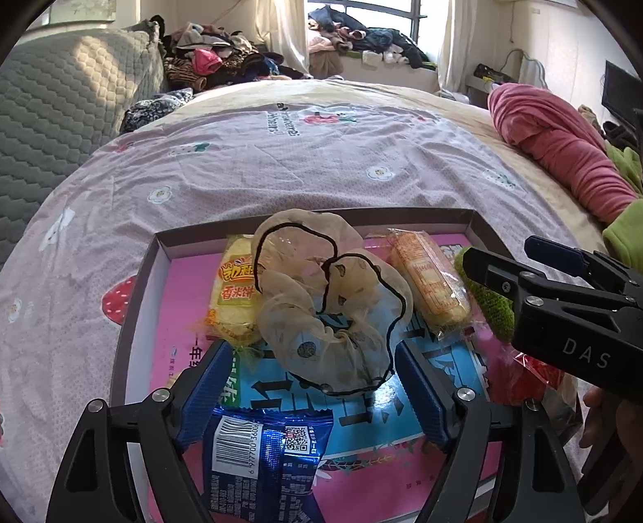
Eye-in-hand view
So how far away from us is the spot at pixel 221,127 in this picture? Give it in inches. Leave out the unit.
16.8
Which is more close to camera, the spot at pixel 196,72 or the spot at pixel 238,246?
spot at pixel 238,246
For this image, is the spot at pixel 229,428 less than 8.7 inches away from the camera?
Yep.
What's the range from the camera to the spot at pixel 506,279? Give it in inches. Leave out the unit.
4.1
